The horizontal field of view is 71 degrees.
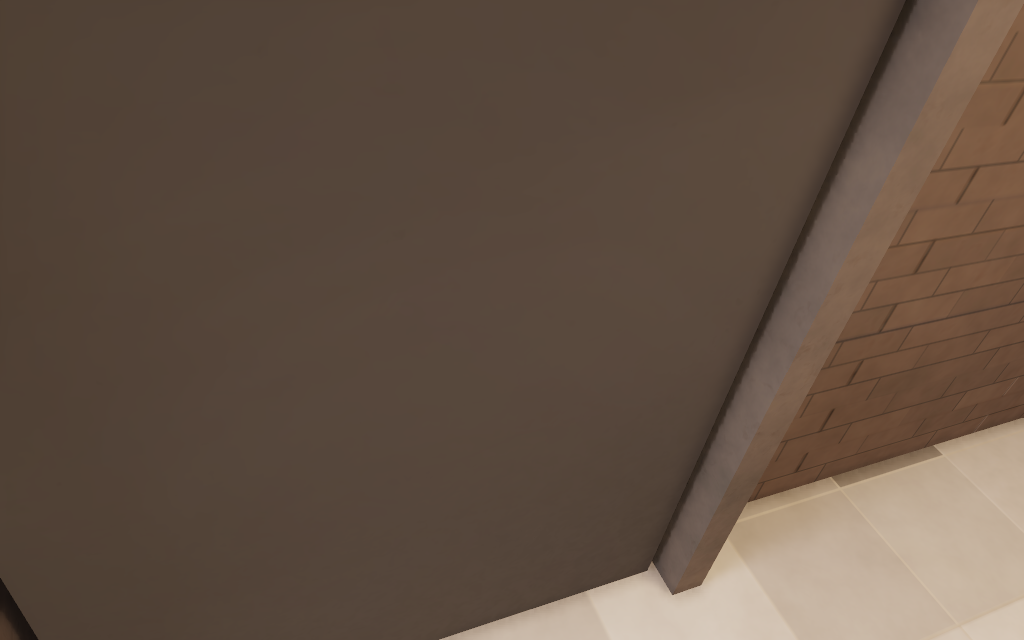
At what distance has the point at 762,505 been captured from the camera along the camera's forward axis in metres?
2.330

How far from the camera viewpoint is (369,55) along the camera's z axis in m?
0.828

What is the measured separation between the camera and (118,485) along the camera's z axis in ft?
3.618

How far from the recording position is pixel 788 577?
2136mm

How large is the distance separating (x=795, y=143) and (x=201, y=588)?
4.341 feet

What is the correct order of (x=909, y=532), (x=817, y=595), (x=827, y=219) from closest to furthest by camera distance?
1. (x=827, y=219)
2. (x=817, y=595)
3. (x=909, y=532)

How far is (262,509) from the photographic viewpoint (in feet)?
4.157

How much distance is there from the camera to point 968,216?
5.704ft

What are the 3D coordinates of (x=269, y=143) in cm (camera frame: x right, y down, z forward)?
(-28.6, -20.8, 84.9)

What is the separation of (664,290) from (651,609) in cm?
111.3

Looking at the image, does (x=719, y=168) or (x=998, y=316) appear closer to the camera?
(x=719, y=168)

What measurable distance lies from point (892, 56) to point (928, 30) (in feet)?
0.222

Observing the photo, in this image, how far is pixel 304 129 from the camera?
0.855 m

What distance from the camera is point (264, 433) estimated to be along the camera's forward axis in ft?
3.773

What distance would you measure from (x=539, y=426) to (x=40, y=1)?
1.034 metres

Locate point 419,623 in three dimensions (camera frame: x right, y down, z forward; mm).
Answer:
(-227, 744, 1765)

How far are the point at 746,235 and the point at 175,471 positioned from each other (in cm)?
103.8

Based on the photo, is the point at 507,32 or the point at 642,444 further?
the point at 642,444

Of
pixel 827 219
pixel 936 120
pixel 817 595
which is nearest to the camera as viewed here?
pixel 936 120

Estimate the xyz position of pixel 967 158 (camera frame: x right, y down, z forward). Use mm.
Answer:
(1003, -356, 1586)

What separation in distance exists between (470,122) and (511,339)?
41.8cm

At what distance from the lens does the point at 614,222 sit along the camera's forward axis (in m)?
1.146

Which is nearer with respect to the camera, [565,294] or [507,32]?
[507,32]
